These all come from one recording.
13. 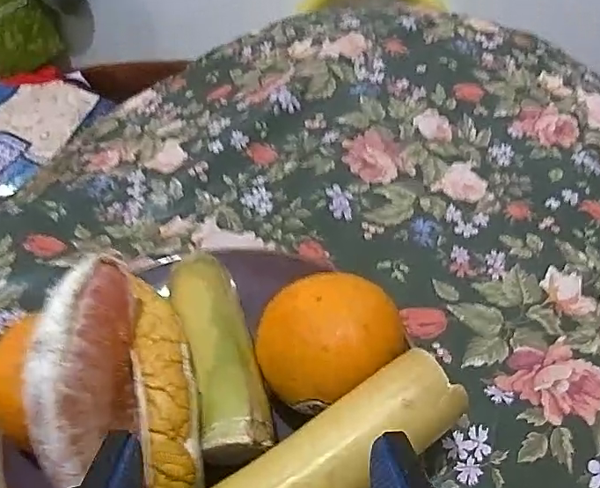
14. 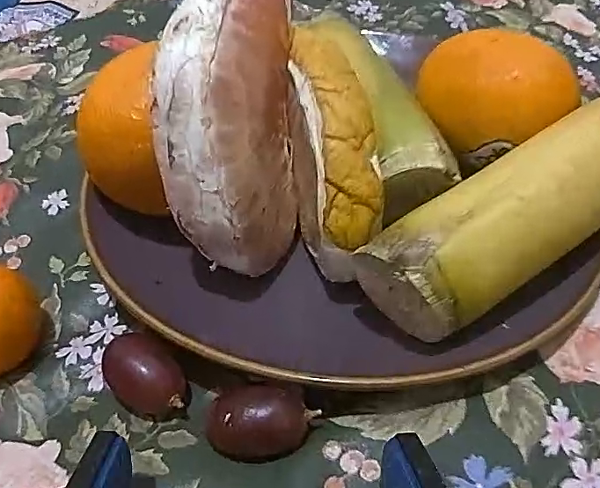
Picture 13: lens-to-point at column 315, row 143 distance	42cm
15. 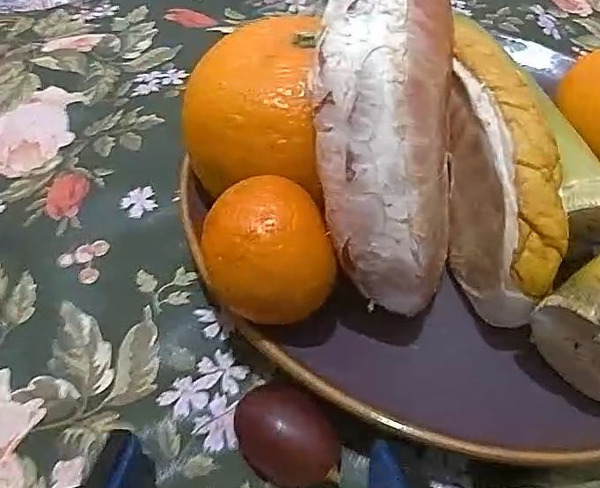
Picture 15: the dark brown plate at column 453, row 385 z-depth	12cm
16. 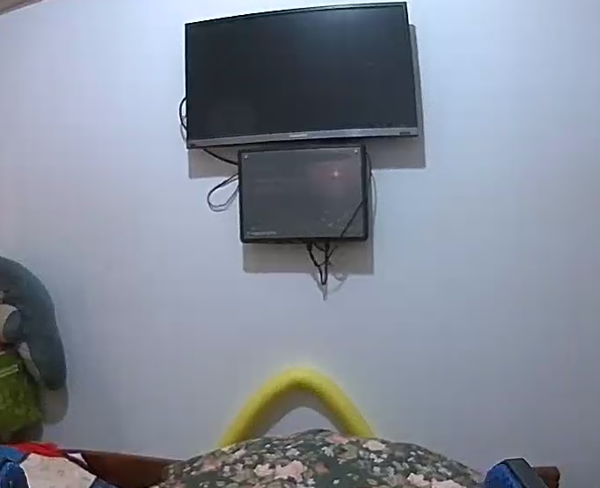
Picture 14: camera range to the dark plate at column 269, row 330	15cm
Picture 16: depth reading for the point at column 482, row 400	163cm
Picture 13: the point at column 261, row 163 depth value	42cm
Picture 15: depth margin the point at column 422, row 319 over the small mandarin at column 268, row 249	3cm
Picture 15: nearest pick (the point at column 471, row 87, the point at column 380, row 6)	The point at column 380, row 6
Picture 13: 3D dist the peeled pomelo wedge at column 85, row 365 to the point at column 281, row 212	21cm
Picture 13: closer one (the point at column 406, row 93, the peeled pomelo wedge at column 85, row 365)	The peeled pomelo wedge at column 85, row 365
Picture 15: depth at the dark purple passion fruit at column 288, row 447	11cm
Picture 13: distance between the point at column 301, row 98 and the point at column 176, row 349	31cm
